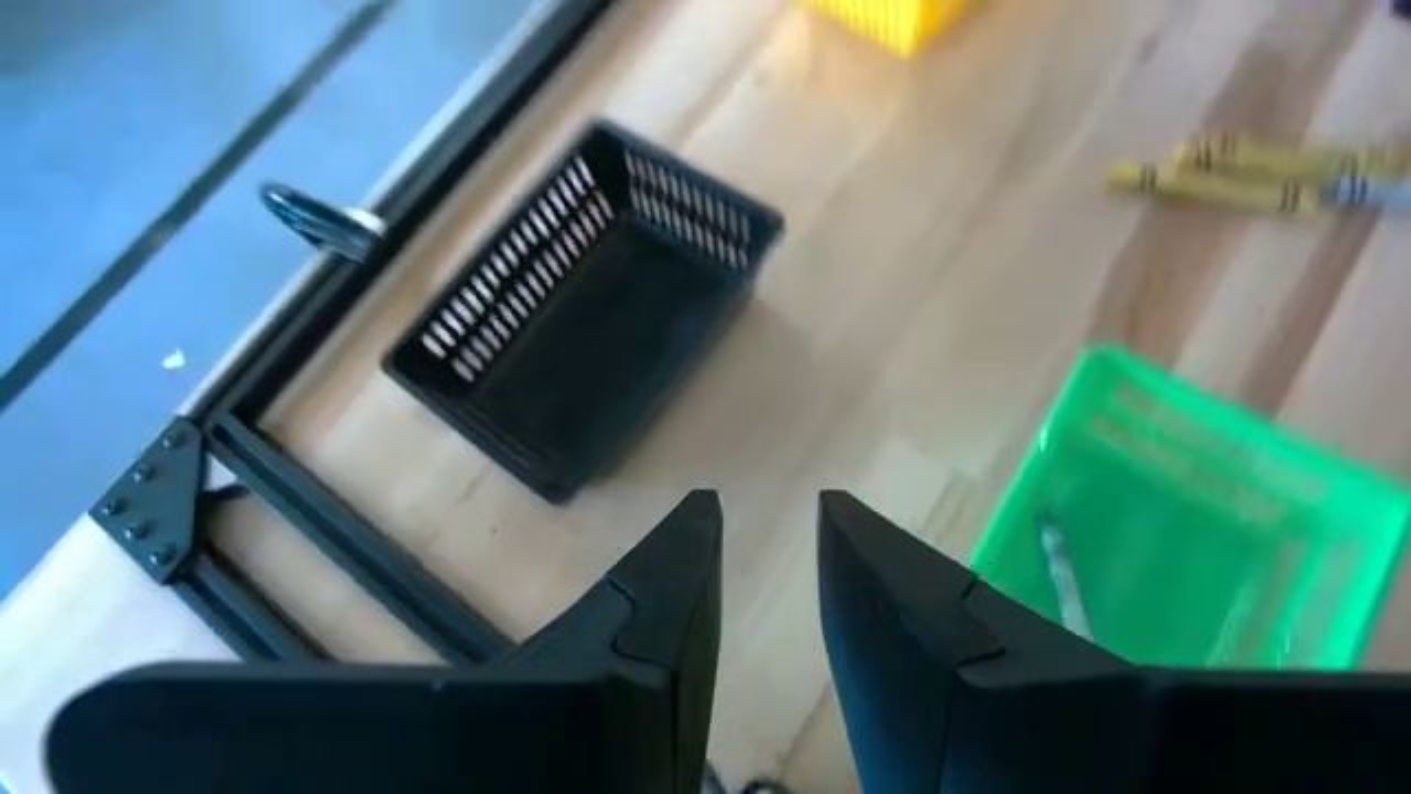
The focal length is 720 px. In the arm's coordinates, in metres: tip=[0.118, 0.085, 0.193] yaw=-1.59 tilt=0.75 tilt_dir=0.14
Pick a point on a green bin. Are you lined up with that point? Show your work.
Green bin: at (1231, 532)
Spot straight below the gripper: (810, 634)
Error right in the image ≈ 0.171 m
Error up in the image ≈ 0.036 m
Image right, in the arm's axes = (cos(yaw), sin(yaw)) = (cos(-1.59), sin(-1.59)) = (-0.019, -1.000)
Image up, in the arm's axes = (-sin(yaw), cos(yaw)) = (1.000, -0.019)
Move = error right × image right + error up × image up = 0.171 × (-0.019, -1.000) + 0.036 × (1.000, -0.019) = (0.033, -0.172) m
New position = tip + move = (0.118, 0.085) + (0.033, -0.172) = (0.151, -0.087) m
Length of the move = √(0.033² + (-0.172)²) = 0.175 m
Lined up (within 0.02 m)? 0.175 ≥ 0.02, so no
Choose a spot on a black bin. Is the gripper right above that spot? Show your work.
Black bin: at (580, 312)
Spot straight below the gripper: (810, 634)
Error right in the image ≈ -0.107 m
Error up in the image ≈ 0.157 m
Image right, in the arm's axes = (cos(yaw), sin(yaw)) = (cos(-1.59), sin(-1.59)) = (-0.019, -1.000)
Image up, in the arm's axes = (-sin(yaw), cos(yaw)) = (1.000, -0.019)
Move = error right × image right + error up × image up = -0.107 × (-0.019, -1.000) + 0.157 × (1.000, -0.019) = (0.159, 0.104) m
New position = tip + move = (0.118, 0.085) + (0.159, 0.104) = (0.277, 0.189) m
Length of the move = √(0.159² + 0.104²) = 0.190 m
Lined up (within 0.02 m)? 0.190 ≥ 0.02, so no
